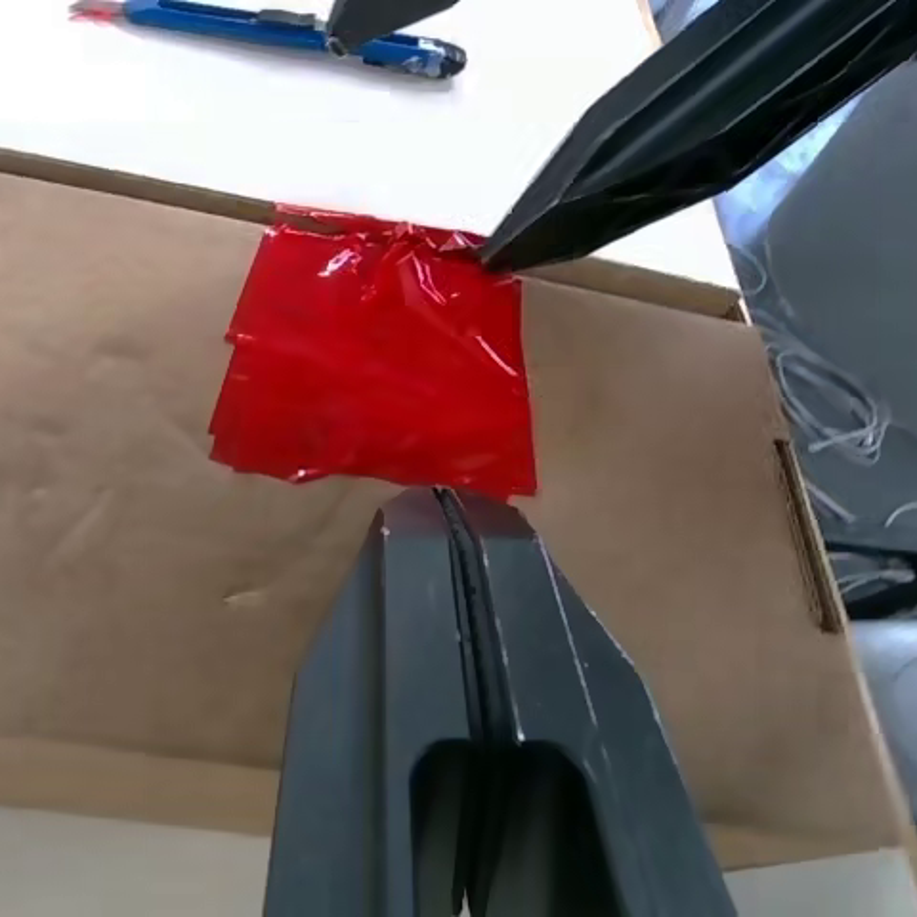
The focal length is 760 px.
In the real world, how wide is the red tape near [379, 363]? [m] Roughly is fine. 0.05 metres
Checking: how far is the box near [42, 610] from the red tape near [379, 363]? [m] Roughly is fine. 0.06 metres
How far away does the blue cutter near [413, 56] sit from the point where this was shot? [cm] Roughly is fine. 28 centimetres
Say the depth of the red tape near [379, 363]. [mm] 126 millimetres
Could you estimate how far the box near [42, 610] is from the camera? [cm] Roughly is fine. 9 centimetres
